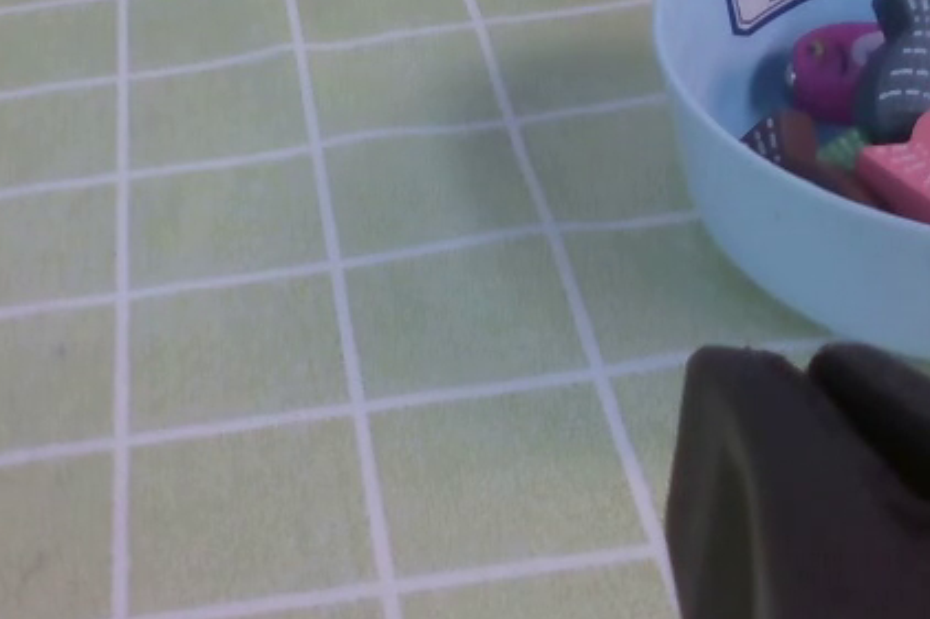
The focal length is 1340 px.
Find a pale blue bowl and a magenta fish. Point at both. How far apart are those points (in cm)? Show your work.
Pale blue bowl: pixel (887, 280), depth ≈ 23.5 cm
Magenta fish: pixel (834, 53), depth ≈ 30.4 cm
Difference in the image plane ≈ 4.9 cm
Depth difference = 30.4 − 23.5 = 6.9 cm
Distance = √(difference in the image plane² + depth difference²) = √(4.9² + 6.9²) = 8.5 cm
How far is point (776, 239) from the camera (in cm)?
24.9
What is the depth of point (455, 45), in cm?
34.9
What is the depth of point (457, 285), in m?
0.288
